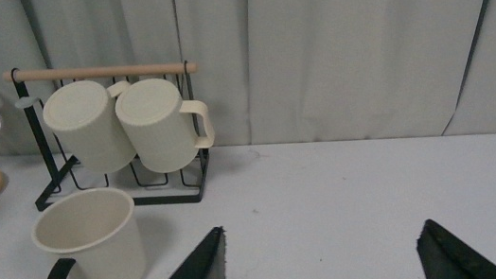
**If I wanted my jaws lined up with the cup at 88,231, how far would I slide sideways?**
left 21.7 centimetres

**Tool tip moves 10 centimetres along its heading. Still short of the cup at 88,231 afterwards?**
yes

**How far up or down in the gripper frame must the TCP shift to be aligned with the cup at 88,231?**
down 22.2 centimetres

